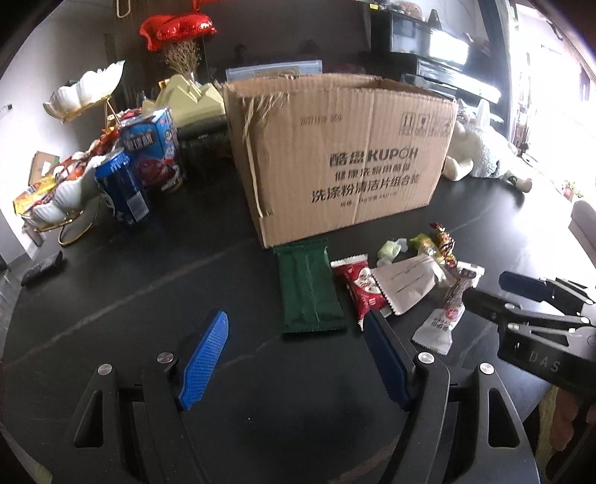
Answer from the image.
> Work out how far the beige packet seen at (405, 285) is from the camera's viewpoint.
17.7 cm
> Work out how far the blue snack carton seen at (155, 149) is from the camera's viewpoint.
27.1 cm
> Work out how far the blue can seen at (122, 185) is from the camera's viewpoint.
22.9 cm
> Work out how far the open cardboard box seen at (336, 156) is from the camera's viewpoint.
18.0 cm
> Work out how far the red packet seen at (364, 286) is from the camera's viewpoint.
17.7 cm
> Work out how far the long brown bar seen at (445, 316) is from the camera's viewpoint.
15.6 cm
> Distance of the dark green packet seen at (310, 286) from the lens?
19.2 cm
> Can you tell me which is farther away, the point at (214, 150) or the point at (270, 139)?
The point at (214, 150)
